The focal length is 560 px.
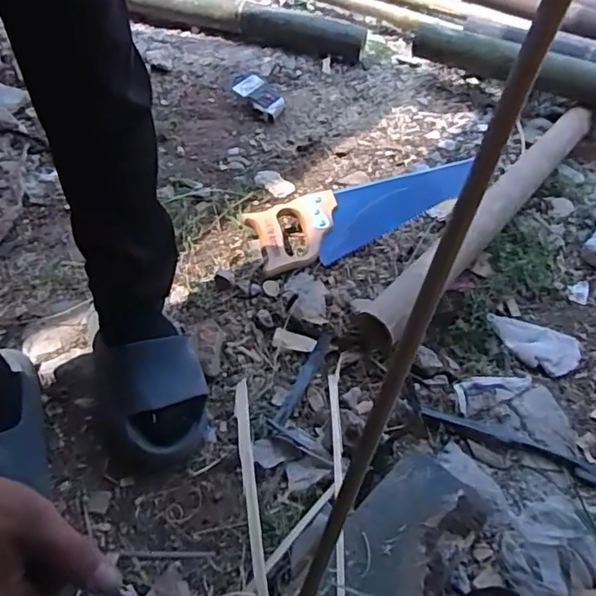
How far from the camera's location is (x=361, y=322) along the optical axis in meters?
0.820

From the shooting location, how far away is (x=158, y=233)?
68.5 centimetres

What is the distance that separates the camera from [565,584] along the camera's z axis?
58.4cm

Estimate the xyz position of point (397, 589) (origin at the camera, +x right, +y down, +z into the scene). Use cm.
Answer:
(9.5, 27.9, 53.2)

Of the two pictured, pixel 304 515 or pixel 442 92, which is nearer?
pixel 304 515

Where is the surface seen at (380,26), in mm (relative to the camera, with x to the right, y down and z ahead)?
(232, -760, 1553)

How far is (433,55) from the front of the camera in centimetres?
130.3

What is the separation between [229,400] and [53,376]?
0.233 m

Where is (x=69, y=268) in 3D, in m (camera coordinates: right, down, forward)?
(-0.354, -0.046, 0.861)

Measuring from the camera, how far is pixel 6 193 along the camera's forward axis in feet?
3.204

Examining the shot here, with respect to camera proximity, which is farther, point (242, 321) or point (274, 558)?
point (242, 321)

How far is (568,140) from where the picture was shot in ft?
3.820

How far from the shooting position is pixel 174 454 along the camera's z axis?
679mm

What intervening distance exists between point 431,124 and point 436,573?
95.5cm

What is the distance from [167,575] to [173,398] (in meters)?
0.188

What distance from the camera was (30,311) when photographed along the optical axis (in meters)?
0.786

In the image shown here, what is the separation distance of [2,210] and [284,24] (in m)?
0.900

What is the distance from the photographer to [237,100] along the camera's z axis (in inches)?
47.79

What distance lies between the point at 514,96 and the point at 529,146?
1067 millimetres

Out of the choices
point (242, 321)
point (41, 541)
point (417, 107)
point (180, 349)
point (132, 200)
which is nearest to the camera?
point (41, 541)

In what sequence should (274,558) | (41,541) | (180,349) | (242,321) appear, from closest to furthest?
(41,541)
(274,558)
(180,349)
(242,321)
